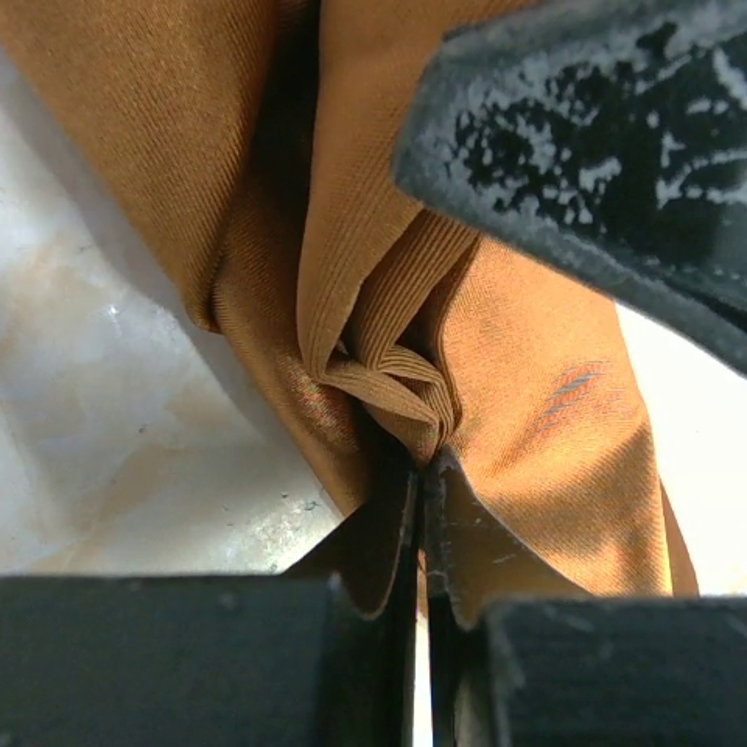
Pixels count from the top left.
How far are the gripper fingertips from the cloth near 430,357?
I estimate 2.8 cm.
